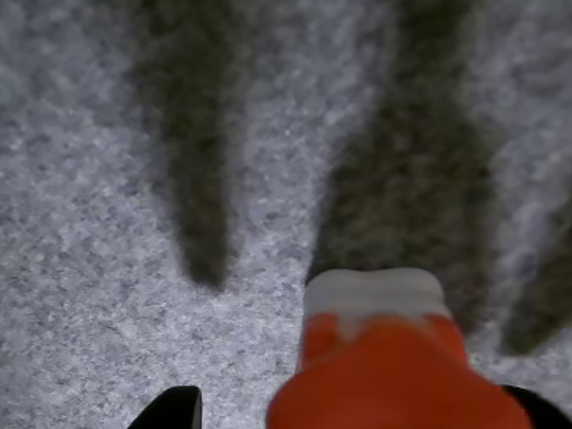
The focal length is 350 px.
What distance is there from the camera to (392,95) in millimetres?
89

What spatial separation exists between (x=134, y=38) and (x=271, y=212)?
0.170 ft

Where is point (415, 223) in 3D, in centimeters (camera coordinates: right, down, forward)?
(3.5, 0.3, 10.1)

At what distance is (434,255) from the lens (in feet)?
0.346

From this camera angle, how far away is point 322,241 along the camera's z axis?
102 mm

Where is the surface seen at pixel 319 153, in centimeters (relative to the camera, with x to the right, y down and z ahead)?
(0.8, -1.5, 9.3)

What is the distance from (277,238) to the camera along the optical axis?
0.101 metres

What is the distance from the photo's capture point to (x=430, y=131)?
9.3cm

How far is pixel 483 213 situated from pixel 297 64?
0.206 feet

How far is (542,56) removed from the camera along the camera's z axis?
8.8cm

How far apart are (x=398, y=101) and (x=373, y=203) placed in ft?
0.082

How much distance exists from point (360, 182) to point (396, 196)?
0.035ft

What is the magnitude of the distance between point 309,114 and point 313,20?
19 mm

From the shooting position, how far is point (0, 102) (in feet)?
0.273

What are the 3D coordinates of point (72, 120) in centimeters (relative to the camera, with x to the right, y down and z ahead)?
(-5.3, -2.3, 8.6)

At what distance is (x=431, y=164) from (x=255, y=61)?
50 millimetres

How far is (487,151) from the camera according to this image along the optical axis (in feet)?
0.313

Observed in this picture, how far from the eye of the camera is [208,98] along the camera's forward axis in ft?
0.284
